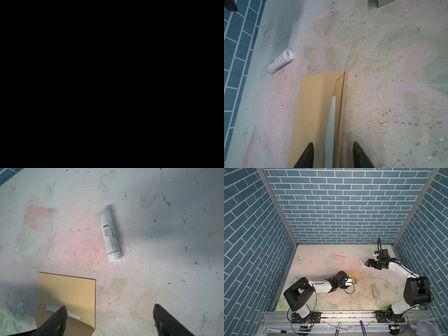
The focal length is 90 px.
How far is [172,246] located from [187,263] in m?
0.034

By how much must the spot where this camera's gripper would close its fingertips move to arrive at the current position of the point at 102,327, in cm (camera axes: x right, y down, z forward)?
(-1.7, 10.9, 11.7)

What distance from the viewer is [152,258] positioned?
17.7 centimetres

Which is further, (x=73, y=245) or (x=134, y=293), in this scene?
(x=73, y=245)

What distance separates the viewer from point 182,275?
6.24 inches

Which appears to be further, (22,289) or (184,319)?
(22,289)

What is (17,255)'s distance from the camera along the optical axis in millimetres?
358

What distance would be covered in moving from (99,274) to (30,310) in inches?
12.40

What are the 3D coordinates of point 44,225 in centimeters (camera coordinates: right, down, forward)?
(-21.9, -7.8, 30.0)

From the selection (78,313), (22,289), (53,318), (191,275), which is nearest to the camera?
(53,318)

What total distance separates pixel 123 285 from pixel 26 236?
15.11 inches

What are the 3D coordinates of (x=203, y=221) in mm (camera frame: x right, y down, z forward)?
(141, -44, 151)

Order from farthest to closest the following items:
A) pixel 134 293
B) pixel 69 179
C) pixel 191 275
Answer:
pixel 69 179, pixel 134 293, pixel 191 275

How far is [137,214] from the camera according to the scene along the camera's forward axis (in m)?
0.189

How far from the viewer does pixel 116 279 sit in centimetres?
20.1

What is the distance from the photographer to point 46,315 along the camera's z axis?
0.265 meters

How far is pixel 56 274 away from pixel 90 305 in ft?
0.449

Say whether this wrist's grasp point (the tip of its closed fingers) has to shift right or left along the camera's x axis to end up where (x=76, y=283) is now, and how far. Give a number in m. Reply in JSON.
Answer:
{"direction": "left", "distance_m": 0.088}

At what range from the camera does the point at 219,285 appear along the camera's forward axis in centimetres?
14.2

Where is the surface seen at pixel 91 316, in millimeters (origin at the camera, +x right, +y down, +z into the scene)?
(-50, 145, 221)

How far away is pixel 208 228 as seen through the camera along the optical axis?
14.9 centimetres

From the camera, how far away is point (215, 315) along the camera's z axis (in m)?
0.141

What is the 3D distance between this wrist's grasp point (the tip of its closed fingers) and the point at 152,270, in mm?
117

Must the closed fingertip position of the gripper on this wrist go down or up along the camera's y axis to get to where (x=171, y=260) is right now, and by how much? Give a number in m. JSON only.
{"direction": "up", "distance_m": 0.041}

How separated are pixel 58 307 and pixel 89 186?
1.039ft

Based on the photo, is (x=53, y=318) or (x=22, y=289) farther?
(x=22, y=289)

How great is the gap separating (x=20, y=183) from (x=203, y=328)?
64.1cm
